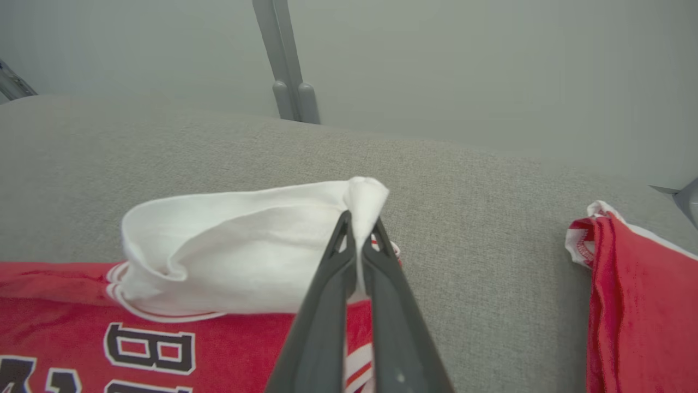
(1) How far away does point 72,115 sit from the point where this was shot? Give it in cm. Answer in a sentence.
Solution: Point 72,115 sits 39.3 cm from the camera.
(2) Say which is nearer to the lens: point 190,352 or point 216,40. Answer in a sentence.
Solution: Depth-wise, of point 190,352 and point 216,40, the nearer is point 190,352.
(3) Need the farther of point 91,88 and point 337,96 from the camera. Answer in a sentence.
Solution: Between point 91,88 and point 337,96, the more distant from the lens is point 91,88.
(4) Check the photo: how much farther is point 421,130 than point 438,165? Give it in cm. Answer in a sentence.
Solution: Relative to the camera, point 421,130 is deeper than point 438,165 by 35.4 cm.
